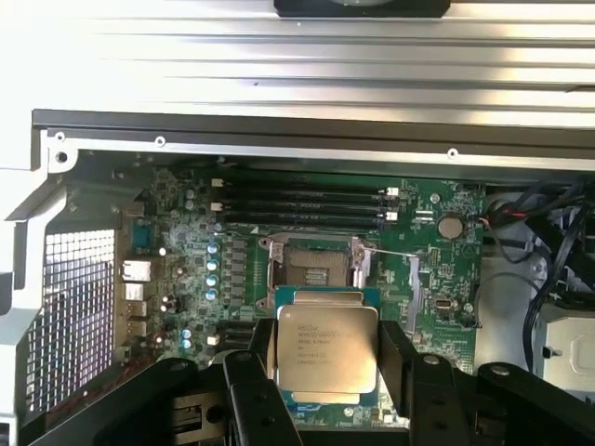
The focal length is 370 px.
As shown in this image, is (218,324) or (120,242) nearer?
(120,242)

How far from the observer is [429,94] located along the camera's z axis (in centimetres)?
16.2

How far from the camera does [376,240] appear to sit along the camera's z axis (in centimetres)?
32.7

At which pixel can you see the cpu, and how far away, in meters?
(326, 347), 0.139 meters

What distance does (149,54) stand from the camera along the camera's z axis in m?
0.17

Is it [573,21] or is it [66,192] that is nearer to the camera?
[573,21]

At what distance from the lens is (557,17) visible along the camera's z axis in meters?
0.16

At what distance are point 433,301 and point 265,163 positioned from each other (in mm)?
191

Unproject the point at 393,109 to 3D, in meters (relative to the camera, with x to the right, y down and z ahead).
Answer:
(0.044, -0.053, 0.164)

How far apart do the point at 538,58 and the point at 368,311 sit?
133 mm

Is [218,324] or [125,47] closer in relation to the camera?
[125,47]

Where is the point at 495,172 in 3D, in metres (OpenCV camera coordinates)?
(0.151, -0.042, 0.277)

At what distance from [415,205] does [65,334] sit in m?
0.28

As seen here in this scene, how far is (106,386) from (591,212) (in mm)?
428

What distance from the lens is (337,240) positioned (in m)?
0.33

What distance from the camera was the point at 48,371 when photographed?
21.5 cm

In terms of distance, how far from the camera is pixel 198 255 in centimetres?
33.3

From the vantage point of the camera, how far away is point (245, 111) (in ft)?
0.56
